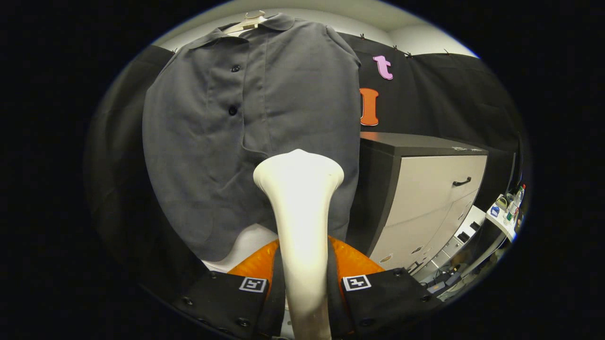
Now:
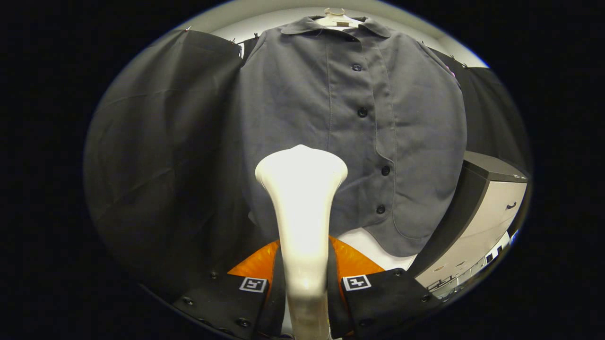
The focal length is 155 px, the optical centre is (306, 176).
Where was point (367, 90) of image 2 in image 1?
[238, 89]
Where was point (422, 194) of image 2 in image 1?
hidden
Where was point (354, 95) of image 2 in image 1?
[227, 95]
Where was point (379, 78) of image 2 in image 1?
[255, 73]
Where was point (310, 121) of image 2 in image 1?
[189, 128]
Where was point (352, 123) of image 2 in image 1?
[224, 122]
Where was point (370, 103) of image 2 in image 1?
[238, 100]
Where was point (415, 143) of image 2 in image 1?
[292, 130]
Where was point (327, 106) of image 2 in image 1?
[203, 111]
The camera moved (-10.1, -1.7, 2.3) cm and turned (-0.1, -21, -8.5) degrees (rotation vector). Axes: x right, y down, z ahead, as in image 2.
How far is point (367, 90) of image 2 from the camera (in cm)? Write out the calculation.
Match in image 1: (238, 89)
Lens distortion: too large to triangulate
Estimated depth ≈ 19.2 cm
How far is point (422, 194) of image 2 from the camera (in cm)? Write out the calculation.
Match in image 1: hidden, so can't triangulate
Estimated depth ≈ 21.3 cm
